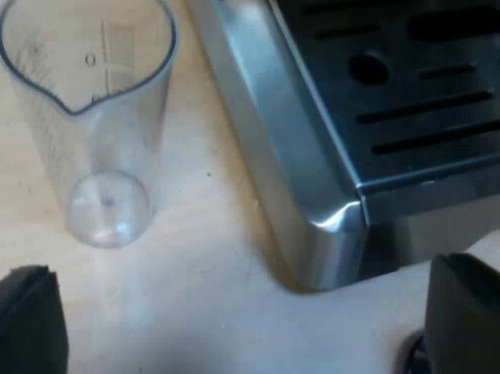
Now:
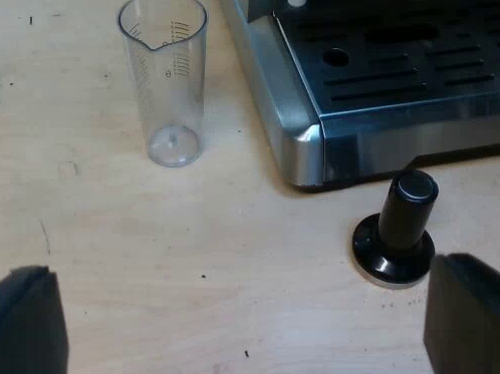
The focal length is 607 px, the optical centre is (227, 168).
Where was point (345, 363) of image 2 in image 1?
out of view
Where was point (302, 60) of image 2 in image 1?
[317, 75]
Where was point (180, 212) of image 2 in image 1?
[125, 334]
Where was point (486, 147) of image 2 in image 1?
out of view
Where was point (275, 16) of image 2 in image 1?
out of view
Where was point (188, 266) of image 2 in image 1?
out of view
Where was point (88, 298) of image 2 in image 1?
out of view
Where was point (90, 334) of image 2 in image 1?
out of view
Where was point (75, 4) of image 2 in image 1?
out of view
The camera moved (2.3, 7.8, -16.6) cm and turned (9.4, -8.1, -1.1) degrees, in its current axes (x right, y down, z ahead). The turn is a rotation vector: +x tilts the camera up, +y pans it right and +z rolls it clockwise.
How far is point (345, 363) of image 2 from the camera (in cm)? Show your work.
In image 1: out of view, so can't triangulate
Depth ≈ 34.0 cm
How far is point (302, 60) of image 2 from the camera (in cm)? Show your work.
In image 1: (317, 75)
Lens distortion: small
Corrected for the turn = (317, 75) rotated by (-9.4, 8.1, 1.1) degrees = (407, 177)
Shift in y = 177 - 60 = 117 px
Pixels from centre = 177 - 168 = 9 px
Depth = (focal length * move down - pixels from centre * move ahead) / shift = (607 * 7.8 - 9 * (-16.6)) / 117 = (4734.6 - (-149.4)) / 117 = 4884 / 117 = 41.7 cm
